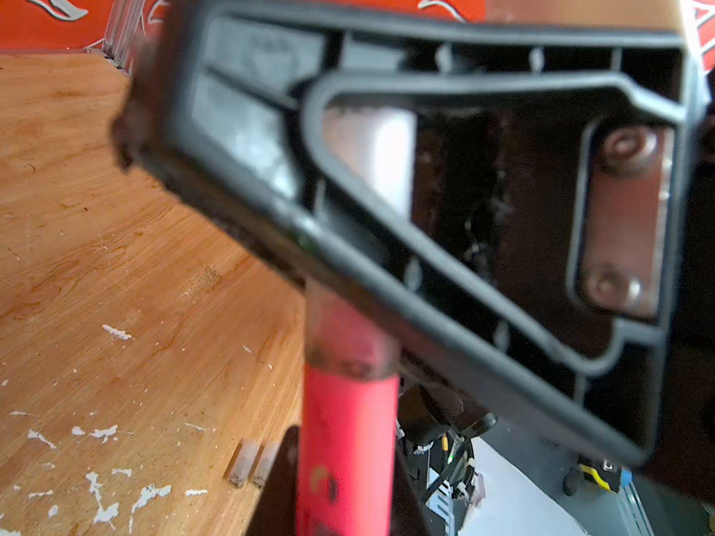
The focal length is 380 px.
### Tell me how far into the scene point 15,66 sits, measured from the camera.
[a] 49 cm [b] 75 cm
[a]

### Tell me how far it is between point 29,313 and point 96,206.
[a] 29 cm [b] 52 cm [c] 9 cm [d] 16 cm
[d]

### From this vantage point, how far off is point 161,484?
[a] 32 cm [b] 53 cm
[a]

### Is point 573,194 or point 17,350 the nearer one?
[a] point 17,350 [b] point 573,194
[b]

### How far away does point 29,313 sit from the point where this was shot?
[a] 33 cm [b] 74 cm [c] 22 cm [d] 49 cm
[a]

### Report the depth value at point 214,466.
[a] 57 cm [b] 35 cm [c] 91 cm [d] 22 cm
[b]

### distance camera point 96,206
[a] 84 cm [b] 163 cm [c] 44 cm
[c]

